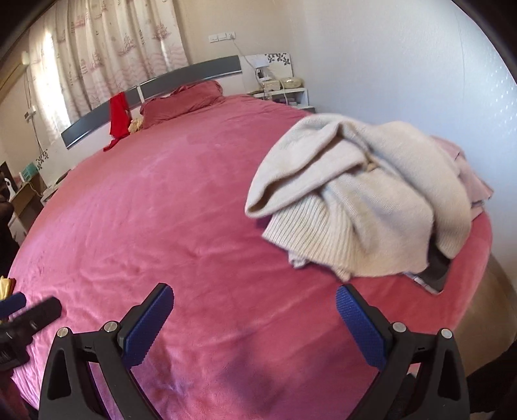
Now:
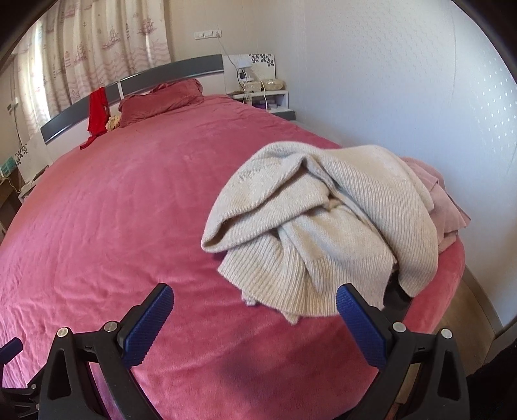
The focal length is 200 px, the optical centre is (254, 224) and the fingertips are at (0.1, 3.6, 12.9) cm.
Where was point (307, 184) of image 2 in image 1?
[345, 147]
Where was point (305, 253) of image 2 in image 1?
[352, 207]
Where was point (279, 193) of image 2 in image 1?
[320, 157]
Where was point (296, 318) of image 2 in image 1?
[348, 274]
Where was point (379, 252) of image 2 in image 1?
[419, 203]
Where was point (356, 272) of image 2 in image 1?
[400, 226]
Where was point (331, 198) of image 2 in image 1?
[368, 162]
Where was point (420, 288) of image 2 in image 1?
[457, 249]
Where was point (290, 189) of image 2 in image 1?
[330, 152]
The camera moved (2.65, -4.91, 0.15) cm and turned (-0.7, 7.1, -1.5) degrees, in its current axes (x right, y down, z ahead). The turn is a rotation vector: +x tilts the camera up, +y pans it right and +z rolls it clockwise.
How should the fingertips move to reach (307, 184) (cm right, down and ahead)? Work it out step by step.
Same point in image 1: (345, 147)
Lens distortion: too large to triangulate
Depth by eye ≈ 23.0 cm
Right of the camera ≈ 6.4 cm
Down from the camera ≈ -4.7 cm
Offset = (right, down, depth) − fingertips = (6.4, -4.7, 23.0) − (0.1, 3.6, 12.9) = (6.3, -8.3, 10.1) cm
Between the fingers? no
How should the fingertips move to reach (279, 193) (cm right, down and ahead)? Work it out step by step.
Same point in image 1: (320, 157)
Lens distortion: too large to triangulate
Depth by eye ≈ 23.9 cm
Right of the camera = (x − centre x) × depth ÷ focal length = (279 − 254) × 23.9 ÷ 200 = 3.0 cm
Down from the camera = (y − centre y) × depth ÷ focal length = (193 − 224) × 23.9 ÷ 200 = -3.7 cm
Offset = (right, down, depth) − fingertips = (3.0, -3.7, 23.9) − (0.1, 3.6, 12.9) = (2.9, -7.3, 11.0) cm
Between the fingers? no
